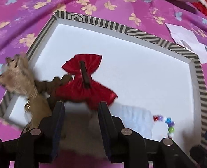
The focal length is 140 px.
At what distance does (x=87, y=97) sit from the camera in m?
0.176

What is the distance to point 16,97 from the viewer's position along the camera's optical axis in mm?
179

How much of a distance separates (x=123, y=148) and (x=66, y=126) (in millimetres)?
126

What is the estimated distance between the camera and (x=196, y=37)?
0.372 m

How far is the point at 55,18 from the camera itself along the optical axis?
0.244m

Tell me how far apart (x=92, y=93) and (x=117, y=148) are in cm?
11.0

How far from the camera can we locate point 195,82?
258mm

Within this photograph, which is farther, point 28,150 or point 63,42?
point 63,42

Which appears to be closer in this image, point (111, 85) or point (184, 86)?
point (111, 85)

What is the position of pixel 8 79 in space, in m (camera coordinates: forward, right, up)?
(0.142, -0.115, 0.003)

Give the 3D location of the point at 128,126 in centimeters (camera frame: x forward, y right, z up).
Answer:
(16.6, 3.2, -5.2)

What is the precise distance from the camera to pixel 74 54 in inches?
9.49

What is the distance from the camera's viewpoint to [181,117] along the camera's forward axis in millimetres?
229

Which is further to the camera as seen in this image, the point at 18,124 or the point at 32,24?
the point at 32,24

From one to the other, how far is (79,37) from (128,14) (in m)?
0.166

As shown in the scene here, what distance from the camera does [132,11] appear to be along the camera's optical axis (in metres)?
0.342

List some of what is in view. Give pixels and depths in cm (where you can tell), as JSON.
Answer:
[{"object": "red bow clip", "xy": [85, 81], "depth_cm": 18.7}, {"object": "tan leopard-print hair tie", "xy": [18, 76]}]

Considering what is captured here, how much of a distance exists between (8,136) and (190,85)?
35.4cm
